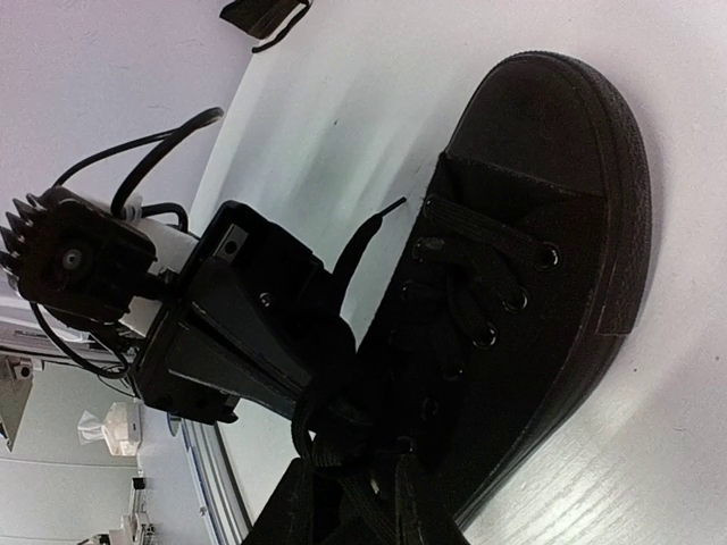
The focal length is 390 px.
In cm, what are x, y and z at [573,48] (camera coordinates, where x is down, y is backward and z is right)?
(-10.3, -14.0, 10.0)

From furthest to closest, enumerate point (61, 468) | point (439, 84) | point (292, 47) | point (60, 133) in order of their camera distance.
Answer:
point (61, 468) > point (60, 133) > point (292, 47) > point (439, 84)

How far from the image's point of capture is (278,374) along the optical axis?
12.6cm

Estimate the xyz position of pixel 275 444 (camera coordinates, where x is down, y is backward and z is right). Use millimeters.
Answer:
(137, -289, -64)

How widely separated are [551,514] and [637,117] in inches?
6.26

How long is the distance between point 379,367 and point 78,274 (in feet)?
0.35

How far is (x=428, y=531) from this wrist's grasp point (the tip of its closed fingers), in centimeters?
3.5

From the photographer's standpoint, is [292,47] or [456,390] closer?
[456,390]

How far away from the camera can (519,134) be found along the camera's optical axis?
111 mm

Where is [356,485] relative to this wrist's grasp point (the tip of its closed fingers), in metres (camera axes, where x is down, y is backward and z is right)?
(0.025, -0.033, -0.002)

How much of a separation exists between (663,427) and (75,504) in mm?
2158

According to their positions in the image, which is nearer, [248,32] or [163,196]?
[248,32]

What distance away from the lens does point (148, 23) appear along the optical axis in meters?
0.43

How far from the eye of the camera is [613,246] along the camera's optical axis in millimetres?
95

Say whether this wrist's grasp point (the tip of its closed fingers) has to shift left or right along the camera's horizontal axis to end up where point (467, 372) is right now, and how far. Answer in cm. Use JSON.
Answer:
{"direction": "right", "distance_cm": 3.5}

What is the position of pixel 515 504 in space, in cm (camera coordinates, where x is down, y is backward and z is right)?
(9.6, -13.4, 6.6)

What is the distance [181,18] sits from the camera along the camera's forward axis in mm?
449

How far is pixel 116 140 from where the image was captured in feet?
1.69

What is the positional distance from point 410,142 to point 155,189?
0.53m

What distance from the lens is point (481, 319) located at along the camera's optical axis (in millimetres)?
119

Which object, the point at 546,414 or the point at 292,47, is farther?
the point at 292,47

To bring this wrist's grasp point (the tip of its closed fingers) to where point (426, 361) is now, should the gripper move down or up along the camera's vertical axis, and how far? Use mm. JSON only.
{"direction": "up", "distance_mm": 21}

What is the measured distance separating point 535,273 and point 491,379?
0.04m

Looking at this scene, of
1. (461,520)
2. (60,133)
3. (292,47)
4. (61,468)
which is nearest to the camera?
(461,520)

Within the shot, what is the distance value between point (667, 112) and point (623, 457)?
0.13 m

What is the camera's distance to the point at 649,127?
113 mm

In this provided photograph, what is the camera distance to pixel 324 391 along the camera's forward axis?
0.12m
